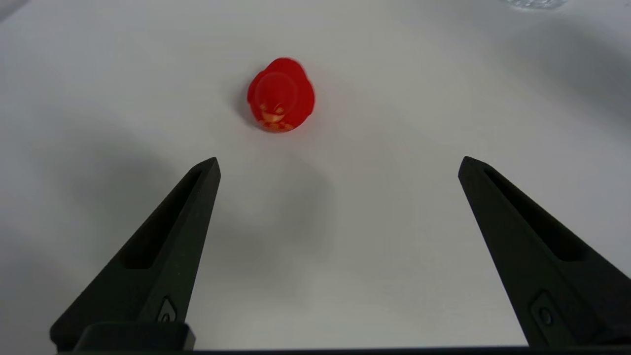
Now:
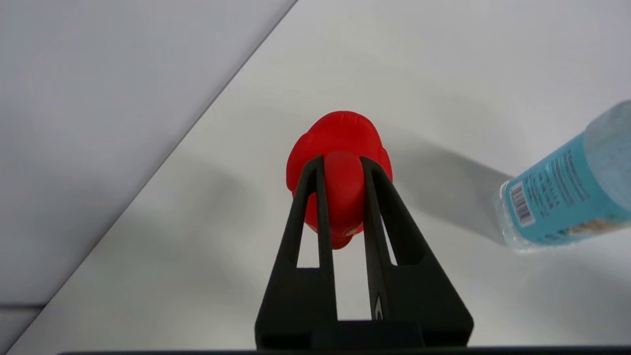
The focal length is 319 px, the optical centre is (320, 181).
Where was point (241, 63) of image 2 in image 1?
out of view
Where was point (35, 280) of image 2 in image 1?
out of view
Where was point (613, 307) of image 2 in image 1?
[594, 67]
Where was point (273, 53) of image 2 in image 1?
out of view
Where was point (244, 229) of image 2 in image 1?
out of view
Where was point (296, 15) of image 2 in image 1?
out of view
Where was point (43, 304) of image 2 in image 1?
out of view
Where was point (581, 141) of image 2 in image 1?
out of view
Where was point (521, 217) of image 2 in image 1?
out of view
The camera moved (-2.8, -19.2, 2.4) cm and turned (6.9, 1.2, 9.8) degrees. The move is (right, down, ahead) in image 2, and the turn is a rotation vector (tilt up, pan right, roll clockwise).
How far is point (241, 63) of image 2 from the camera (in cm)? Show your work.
In image 1: out of view, so can't triangulate
Estimated depth: about 34.5 cm
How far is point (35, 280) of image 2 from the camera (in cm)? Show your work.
In image 1: out of view, so can't triangulate
Estimated depth: about 23.2 cm
